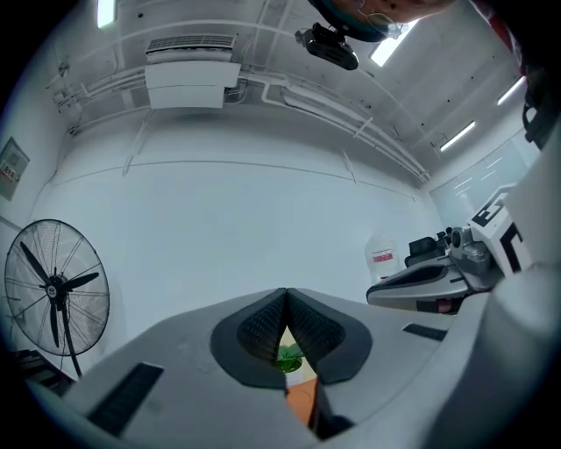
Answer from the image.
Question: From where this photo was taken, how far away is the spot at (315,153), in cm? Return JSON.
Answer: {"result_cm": 153.2}

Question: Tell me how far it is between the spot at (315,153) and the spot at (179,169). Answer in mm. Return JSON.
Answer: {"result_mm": 1481}

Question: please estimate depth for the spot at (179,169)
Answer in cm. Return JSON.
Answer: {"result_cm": 88.1}

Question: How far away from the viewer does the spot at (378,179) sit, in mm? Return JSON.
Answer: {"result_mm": 1955}

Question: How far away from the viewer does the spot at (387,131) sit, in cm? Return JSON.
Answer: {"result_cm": 212.5}

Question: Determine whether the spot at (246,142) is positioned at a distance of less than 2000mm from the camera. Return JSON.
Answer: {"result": true}

